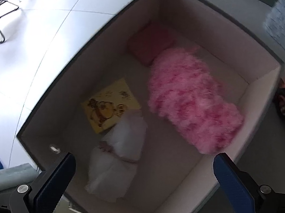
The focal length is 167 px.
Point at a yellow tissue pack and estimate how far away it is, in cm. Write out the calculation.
Position in the image: (110, 107)
Edges: (88, 120), (131, 92)
Span in the image = sqrt((131 - 88)^2 + (120 - 92)^2) = 51 px
Real span ≈ 7.4 cm
Distance from the camera = focal length * real span / span in the image = 167 * 7.4 / 51 = 24.2 cm
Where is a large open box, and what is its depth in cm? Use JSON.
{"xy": [261, 75], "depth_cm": 20.5}
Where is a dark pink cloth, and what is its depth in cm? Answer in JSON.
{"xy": [150, 43], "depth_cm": 24.7}
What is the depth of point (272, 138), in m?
0.227
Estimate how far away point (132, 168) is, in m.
0.201
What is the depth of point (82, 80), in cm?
21.0
